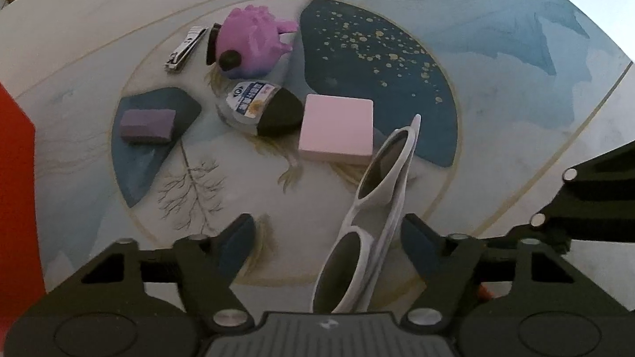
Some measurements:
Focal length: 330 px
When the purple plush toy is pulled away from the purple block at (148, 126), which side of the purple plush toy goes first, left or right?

right

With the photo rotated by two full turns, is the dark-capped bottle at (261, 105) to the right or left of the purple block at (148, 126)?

right

